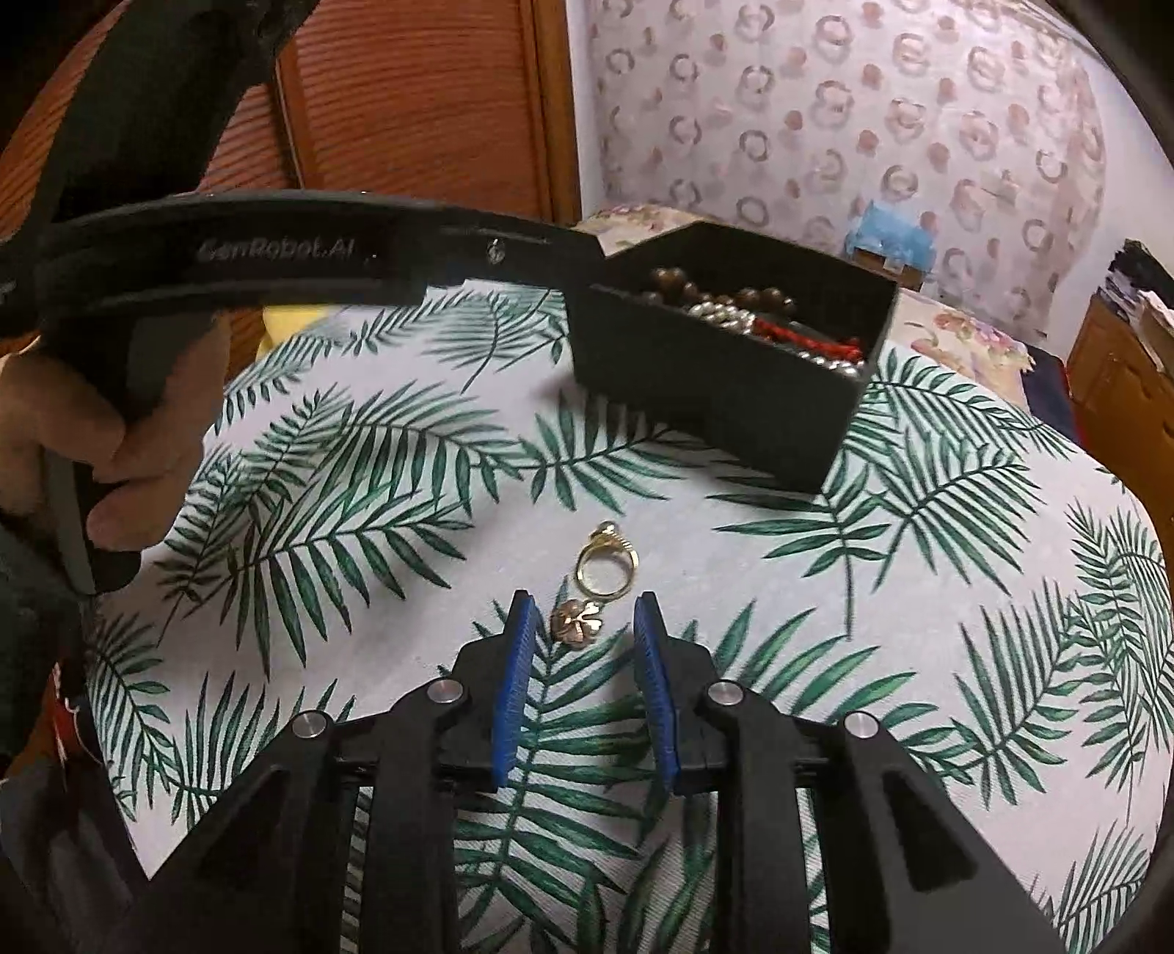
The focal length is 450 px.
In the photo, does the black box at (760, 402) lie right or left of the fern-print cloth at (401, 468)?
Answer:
Right.
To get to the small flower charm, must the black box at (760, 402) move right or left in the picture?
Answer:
Left.
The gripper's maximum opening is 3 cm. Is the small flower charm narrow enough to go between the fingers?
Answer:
Yes.
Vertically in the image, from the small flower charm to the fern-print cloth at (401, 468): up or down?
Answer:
Up.
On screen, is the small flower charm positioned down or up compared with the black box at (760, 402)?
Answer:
Down.
